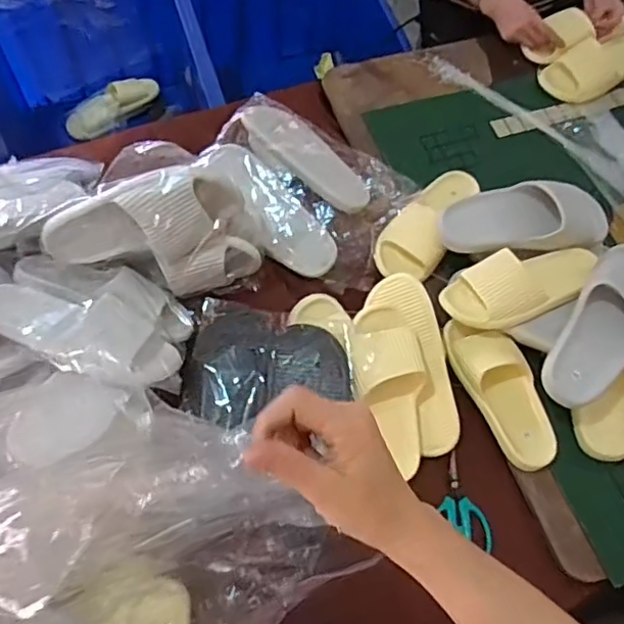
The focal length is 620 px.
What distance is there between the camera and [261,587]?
0.808m

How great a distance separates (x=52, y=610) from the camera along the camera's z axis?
70.7 centimetres

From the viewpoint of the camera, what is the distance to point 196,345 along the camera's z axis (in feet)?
3.061

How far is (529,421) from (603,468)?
0.463 ft

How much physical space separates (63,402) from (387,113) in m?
0.793

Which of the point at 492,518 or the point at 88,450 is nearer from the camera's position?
the point at 88,450

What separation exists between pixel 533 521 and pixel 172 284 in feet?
2.085

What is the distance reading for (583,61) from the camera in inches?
49.64

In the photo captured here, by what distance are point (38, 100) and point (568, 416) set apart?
5.340 ft

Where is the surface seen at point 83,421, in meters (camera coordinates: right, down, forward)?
(-0.295, 0.141, 0.799)

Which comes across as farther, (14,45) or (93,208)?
(14,45)

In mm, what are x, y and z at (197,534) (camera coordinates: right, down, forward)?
(-152, 295, 819)

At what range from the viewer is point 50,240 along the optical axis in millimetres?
907

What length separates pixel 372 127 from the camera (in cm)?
120.3

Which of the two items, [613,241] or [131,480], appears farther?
[613,241]

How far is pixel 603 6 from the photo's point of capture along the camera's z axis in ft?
4.337

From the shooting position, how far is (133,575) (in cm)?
77.7

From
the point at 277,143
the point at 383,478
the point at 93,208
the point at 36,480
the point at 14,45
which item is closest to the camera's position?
the point at 383,478

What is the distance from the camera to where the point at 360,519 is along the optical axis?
0.368m

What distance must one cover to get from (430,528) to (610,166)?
3.368 feet

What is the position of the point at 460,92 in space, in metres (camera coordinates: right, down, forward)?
(0.296, -0.439, 1.256)

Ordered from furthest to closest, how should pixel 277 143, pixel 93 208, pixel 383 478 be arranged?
pixel 277 143 → pixel 93 208 → pixel 383 478

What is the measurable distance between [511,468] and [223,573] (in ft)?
1.442
